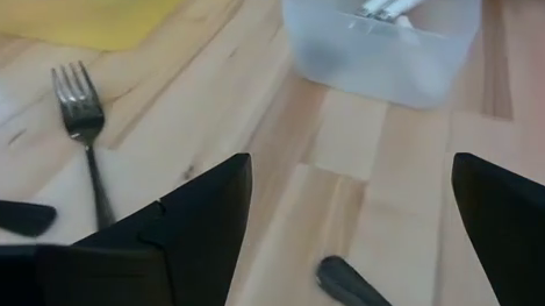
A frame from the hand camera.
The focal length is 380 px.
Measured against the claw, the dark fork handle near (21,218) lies left.
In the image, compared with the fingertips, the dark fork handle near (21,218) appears lower.
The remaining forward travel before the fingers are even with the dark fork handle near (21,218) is 6.8 cm.
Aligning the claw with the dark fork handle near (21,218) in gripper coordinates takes 16.8 cm to the left and 6.9 cm down.
